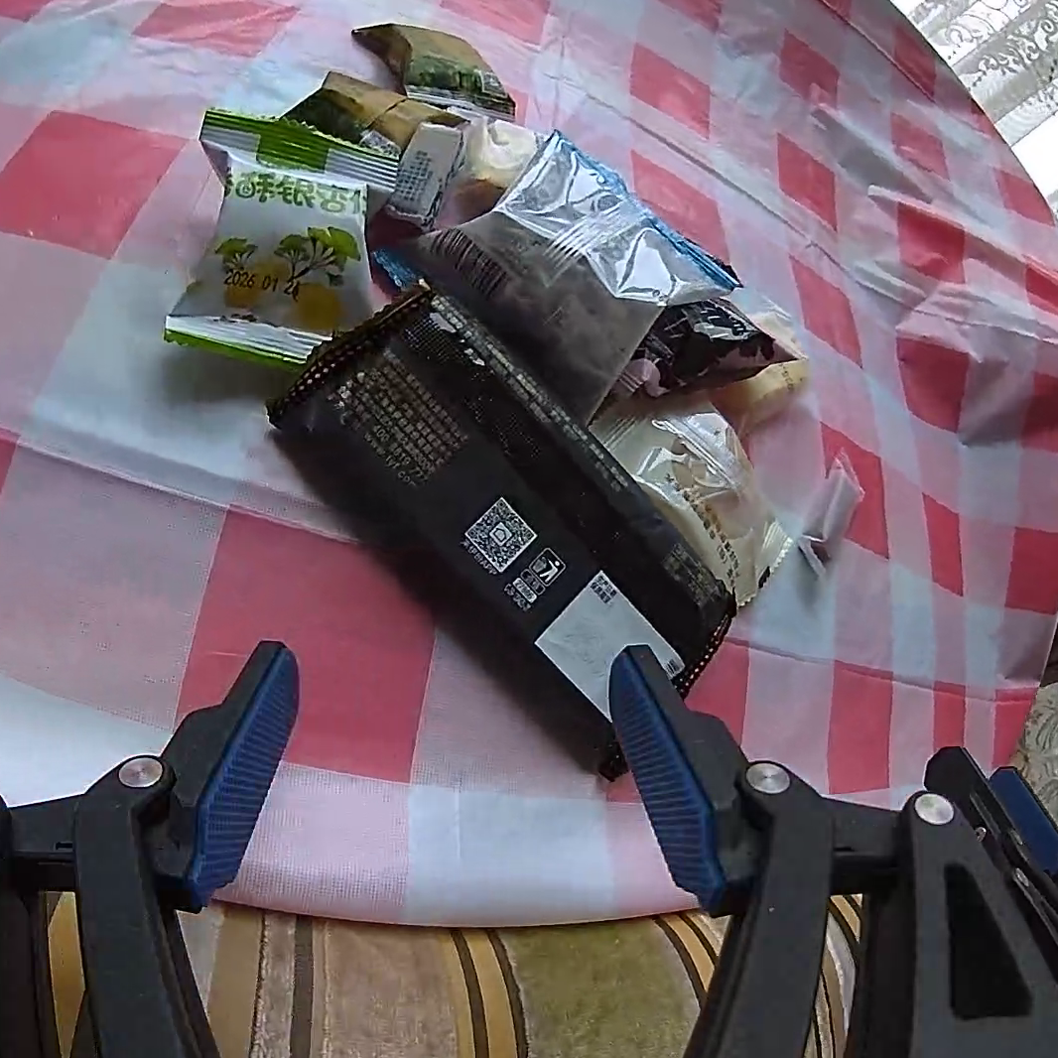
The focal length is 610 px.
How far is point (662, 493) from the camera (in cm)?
16.8
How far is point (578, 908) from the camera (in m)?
0.135
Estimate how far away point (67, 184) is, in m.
0.142
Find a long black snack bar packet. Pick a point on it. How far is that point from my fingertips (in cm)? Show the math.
Where the fingertips would meet: at (449, 654), depth ≈ 13.1 cm
Long black snack bar packet: at (502, 510), depth ≈ 14.6 cm
Forward = object depth − fingertip depth = 14.6 − 13.1 = 1.5 cm
Right of the fingertips ≈ 1.3 cm
Down from the fingertips ≈ -3.1 cm
Total distance = √(forward² + right² + down²) = √(1.5² + 1.3² + (-3.1)²) = 3.7 cm
